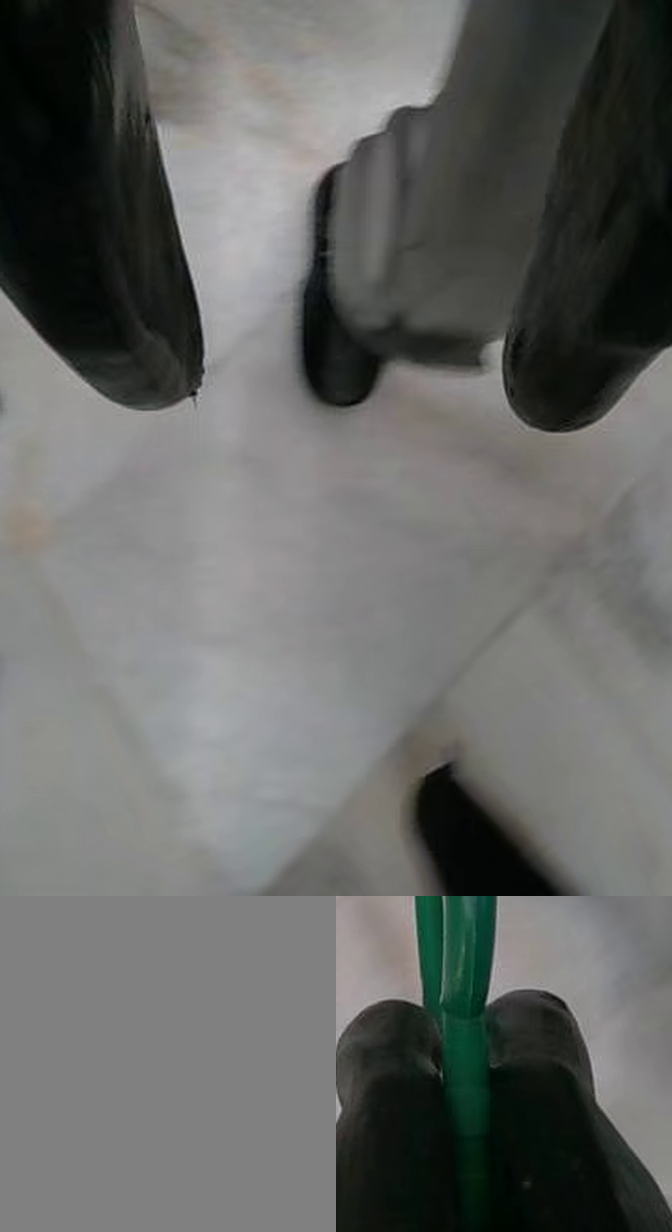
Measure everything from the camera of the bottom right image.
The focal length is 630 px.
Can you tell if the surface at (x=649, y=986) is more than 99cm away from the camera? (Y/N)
N
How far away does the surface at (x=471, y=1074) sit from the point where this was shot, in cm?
about 7.4cm
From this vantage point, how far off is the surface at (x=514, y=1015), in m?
about 0.090m
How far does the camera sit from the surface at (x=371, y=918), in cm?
about 57.8cm
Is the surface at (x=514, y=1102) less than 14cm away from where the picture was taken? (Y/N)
Y
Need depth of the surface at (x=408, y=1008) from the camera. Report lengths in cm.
about 8.8cm
